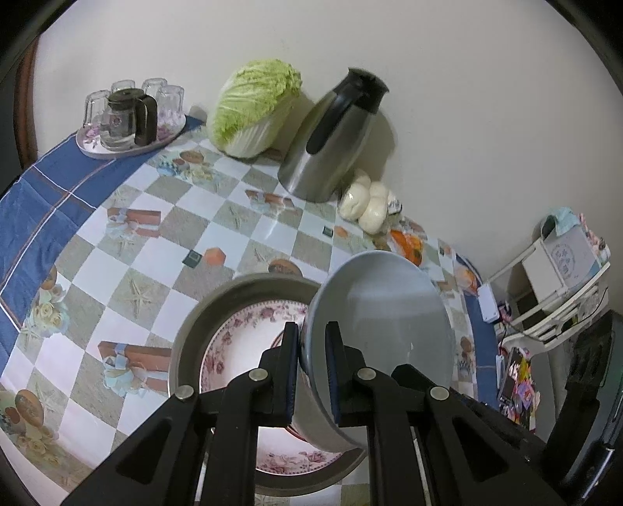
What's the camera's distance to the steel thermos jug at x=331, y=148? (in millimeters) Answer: 380 millimeters.
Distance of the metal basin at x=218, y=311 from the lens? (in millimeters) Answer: 204 millimeters.
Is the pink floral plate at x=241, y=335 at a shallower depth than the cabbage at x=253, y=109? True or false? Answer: True.
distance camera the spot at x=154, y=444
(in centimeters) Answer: 4.4 centimeters.
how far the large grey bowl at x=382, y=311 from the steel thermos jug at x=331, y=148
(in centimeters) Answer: 32.4 centimeters.
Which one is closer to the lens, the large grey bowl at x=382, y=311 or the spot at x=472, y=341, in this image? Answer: The large grey bowl at x=382, y=311.
